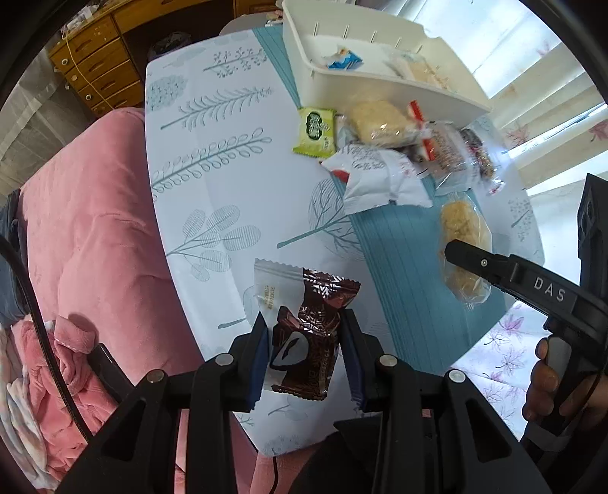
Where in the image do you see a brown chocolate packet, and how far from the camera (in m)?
[304, 334], 0.101 m

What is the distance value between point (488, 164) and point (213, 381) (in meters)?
0.426

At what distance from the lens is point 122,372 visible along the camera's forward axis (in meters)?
0.306

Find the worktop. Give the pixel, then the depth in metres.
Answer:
(213, 160), 0.238 metres

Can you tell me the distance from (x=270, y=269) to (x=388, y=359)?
2.47 inches

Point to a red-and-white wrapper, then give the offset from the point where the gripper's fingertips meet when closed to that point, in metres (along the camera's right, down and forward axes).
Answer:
(429,148), offset (0.133, -0.150, 0.072)

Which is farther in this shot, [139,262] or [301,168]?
[139,262]

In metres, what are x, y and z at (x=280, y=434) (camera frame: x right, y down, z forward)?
(-0.025, 0.202, 0.211)

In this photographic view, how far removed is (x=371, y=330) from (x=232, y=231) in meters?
0.180

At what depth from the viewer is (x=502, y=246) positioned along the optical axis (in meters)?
0.284

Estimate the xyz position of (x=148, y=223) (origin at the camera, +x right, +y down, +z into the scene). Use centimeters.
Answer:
(-31.1, -6.9, 39.6)

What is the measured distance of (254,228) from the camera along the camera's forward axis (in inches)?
9.26

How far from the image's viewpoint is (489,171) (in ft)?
0.876

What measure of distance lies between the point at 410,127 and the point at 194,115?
10.28 inches

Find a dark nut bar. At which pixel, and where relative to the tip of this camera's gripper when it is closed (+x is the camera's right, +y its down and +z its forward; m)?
[481,156], offset (0.284, -0.196, 0.136)

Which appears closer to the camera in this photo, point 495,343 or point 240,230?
point 240,230

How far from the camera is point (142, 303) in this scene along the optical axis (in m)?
0.342

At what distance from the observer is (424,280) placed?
254 mm

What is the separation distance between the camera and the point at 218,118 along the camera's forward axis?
0.801 feet

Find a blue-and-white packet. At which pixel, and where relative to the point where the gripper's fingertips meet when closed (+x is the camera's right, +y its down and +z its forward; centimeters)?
(344,61), offset (6.3, -33.2, 12.7)

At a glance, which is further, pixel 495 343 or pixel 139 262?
pixel 139 262

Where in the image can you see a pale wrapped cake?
(422,70)

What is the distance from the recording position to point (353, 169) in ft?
0.619
